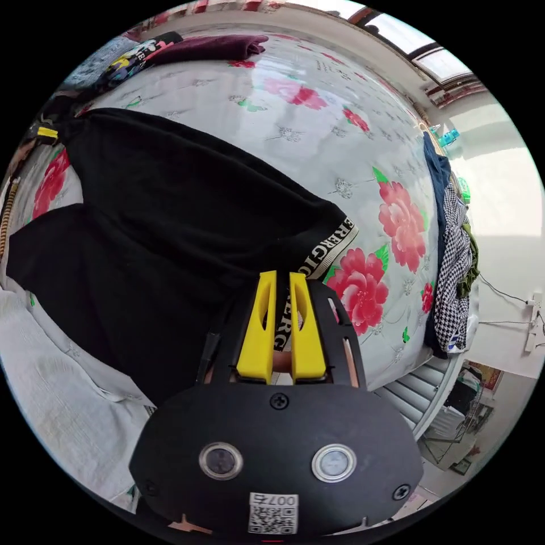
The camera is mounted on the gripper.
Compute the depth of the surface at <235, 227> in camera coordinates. 180 millimeters
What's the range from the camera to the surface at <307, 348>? 67 millimeters
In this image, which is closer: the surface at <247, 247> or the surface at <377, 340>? the surface at <247, 247>
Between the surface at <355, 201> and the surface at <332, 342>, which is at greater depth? the surface at <355, 201>
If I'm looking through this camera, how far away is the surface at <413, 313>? 286 millimeters
